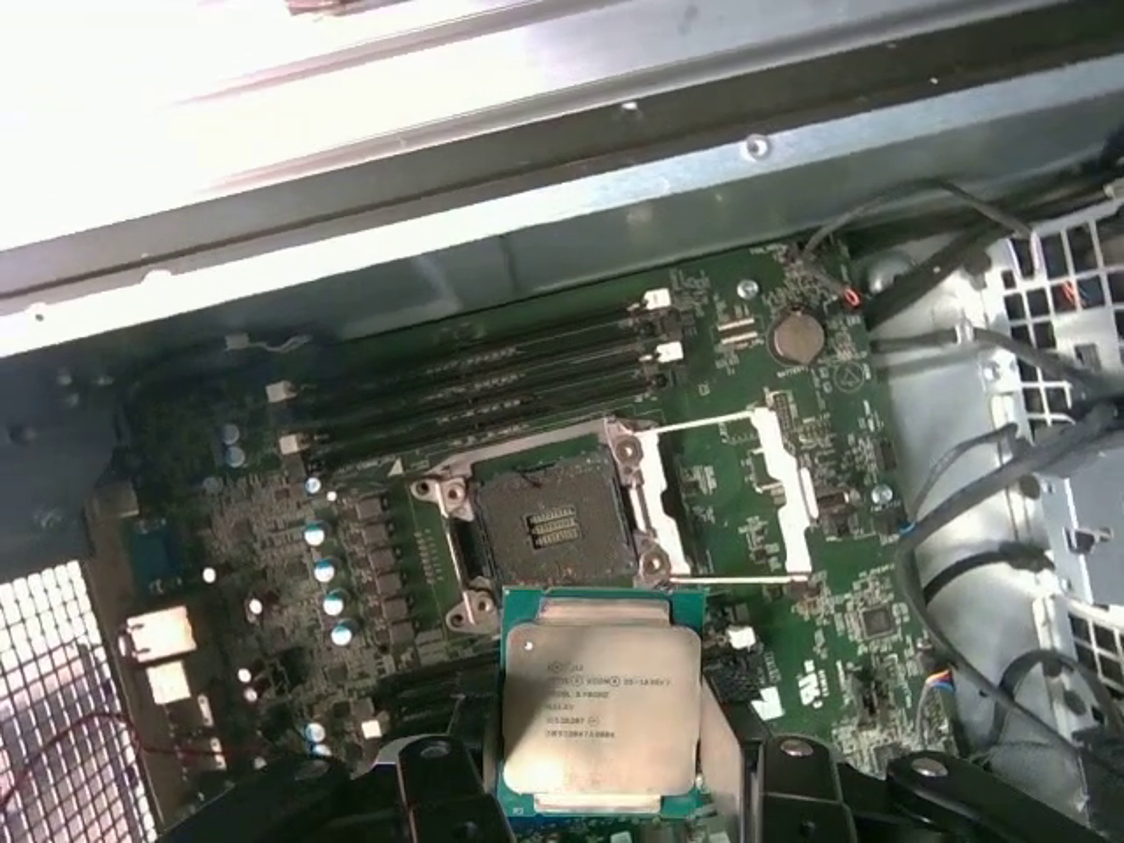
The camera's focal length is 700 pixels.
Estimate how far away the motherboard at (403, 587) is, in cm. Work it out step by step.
True span ≈ 30.6 cm
Opposite edges: (127, 639), (900, 494)
Span in pixels = √((900 − 127)² + (639 − 494)²) = 786 px
Distance = focal length × true span / span in pixels = 700 × 30.6 / 786 = 27.3 cm
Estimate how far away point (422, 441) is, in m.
0.28
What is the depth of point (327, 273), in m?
0.13
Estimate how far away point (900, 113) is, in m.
0.13
